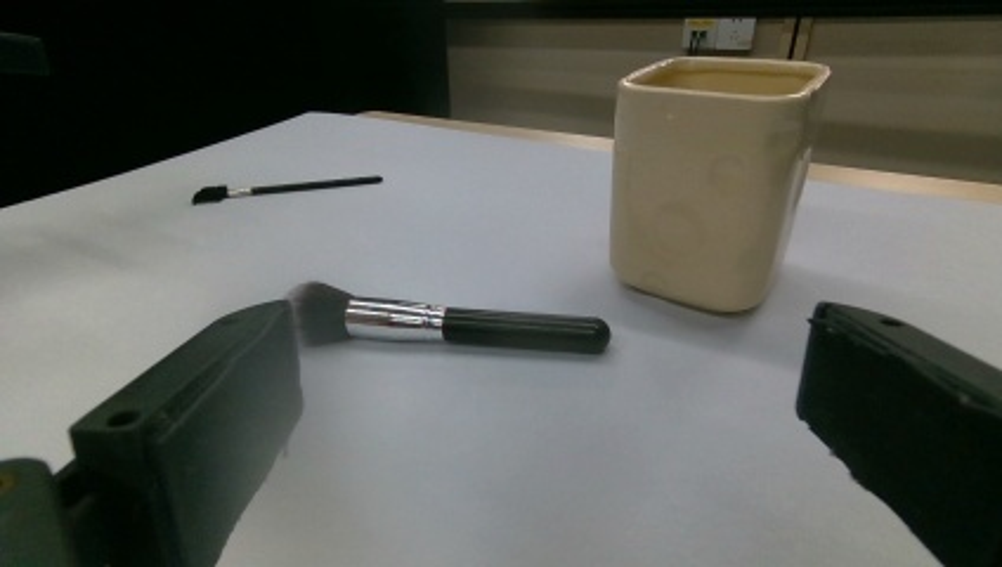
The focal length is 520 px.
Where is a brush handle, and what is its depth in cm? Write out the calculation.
Pixel: (532, 331)
Opposite edges: (442, 325), (607, 336)
Size in the image = sqrt((607 - 442)**2 + (336 - 325)**2) = 165 px
Actual size ~ 7.8 cm
Distance = focal length * actual size / size in the image = 520 * 7.8 / 165 = 24.6 cm
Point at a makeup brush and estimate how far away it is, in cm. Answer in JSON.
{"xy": [336, 315], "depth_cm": 25.5}
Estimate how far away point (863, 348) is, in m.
0.076
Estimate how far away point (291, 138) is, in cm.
59.9
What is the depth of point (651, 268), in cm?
26.4
